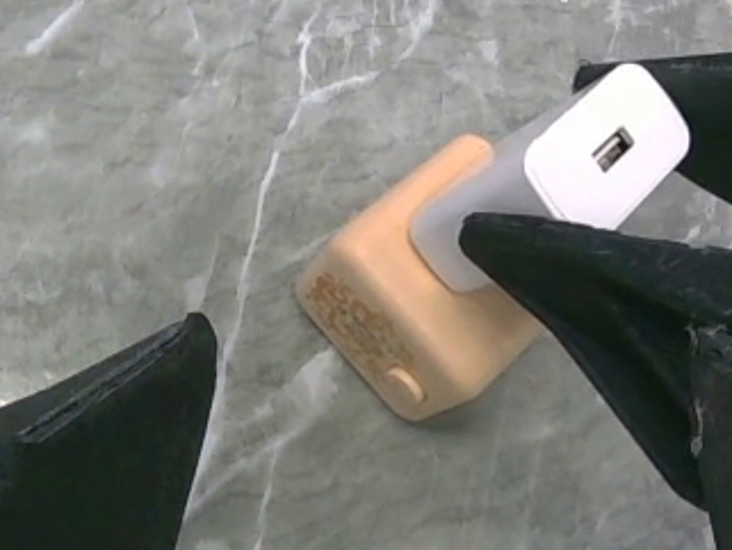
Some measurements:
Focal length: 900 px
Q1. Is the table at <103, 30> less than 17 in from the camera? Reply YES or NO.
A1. YES

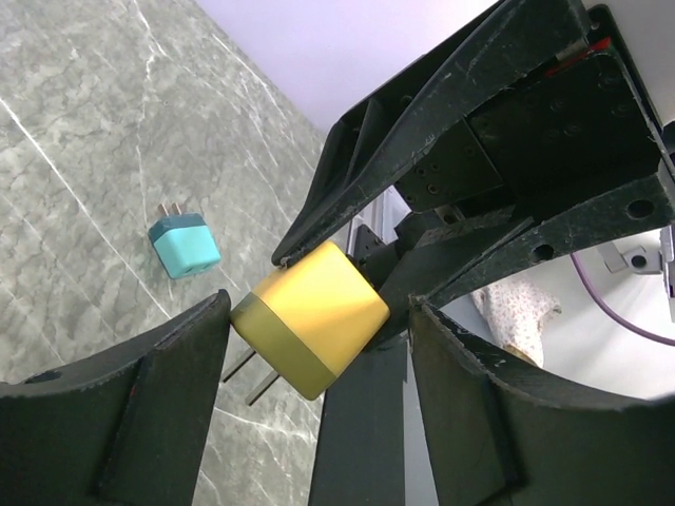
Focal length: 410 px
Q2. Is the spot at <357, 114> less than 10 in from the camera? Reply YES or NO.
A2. YES

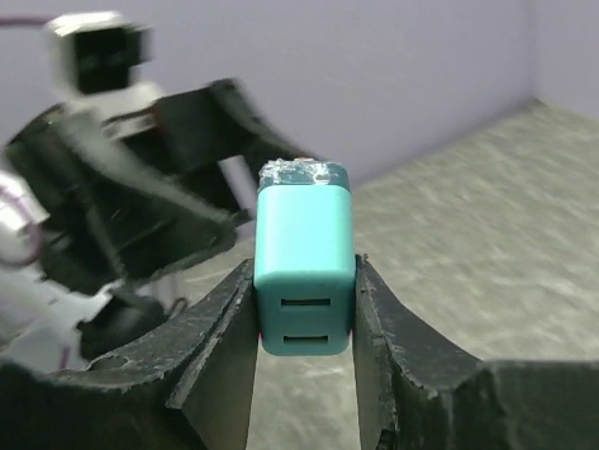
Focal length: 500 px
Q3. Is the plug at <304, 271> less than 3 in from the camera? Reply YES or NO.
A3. NO

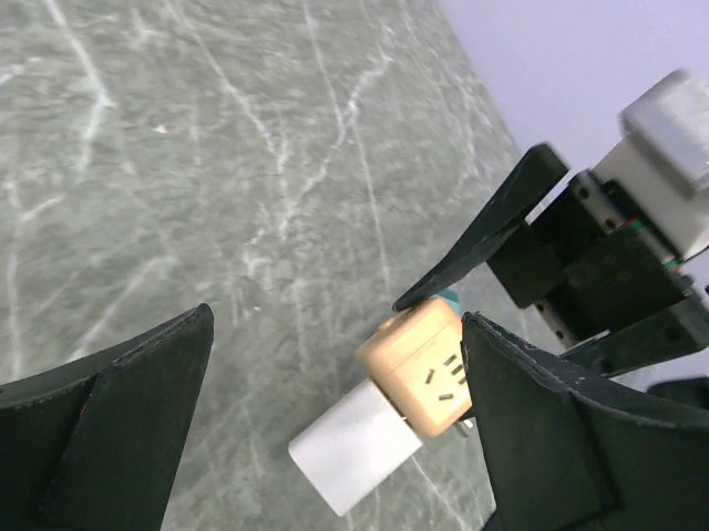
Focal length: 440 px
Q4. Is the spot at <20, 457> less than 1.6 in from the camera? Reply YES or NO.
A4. NO

